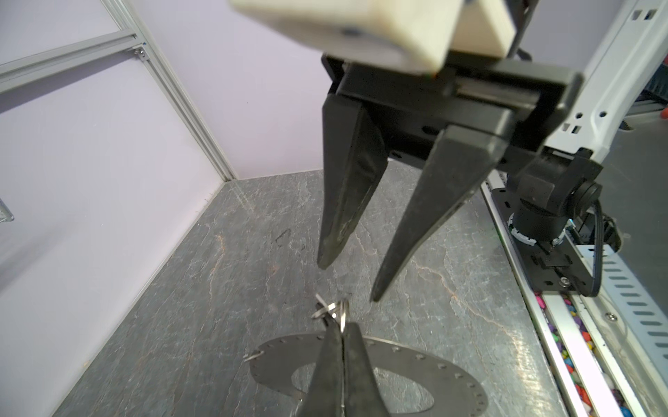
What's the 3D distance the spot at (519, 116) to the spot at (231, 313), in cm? 46.7
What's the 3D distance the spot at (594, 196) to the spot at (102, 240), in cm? 81.0
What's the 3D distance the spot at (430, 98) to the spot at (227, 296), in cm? 47.6
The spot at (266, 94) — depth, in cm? 61.6
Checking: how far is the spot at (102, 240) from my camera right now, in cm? 47.8
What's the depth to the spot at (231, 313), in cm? 41.5
